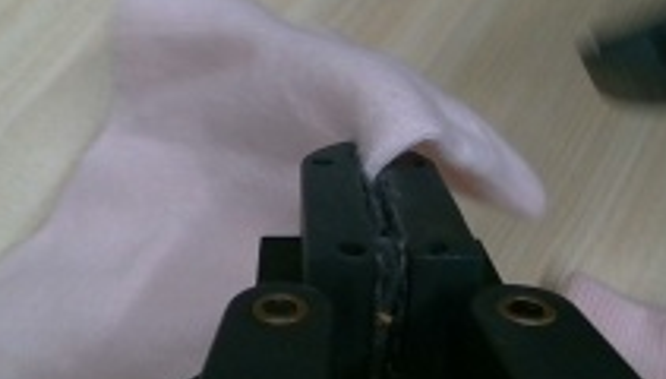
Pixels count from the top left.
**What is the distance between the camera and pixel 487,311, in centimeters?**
7.3 cm

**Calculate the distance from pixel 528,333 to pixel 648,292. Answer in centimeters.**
11.9 cm

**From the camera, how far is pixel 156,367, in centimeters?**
13.9 cm

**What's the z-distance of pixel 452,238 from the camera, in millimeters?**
82 mm

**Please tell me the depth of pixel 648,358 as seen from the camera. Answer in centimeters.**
15.7 cm

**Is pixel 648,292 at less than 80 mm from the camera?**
nope

